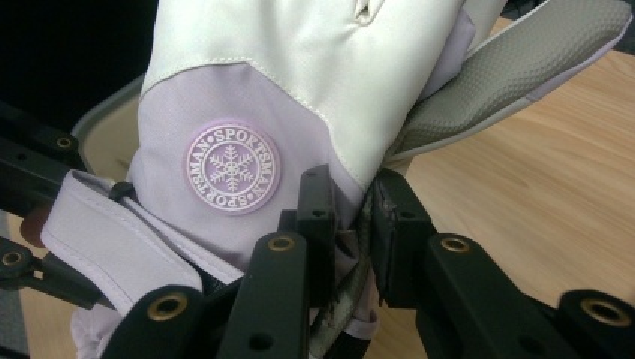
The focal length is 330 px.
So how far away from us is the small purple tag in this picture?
about 10.4 cm
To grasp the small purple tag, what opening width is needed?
about 2.9 cm
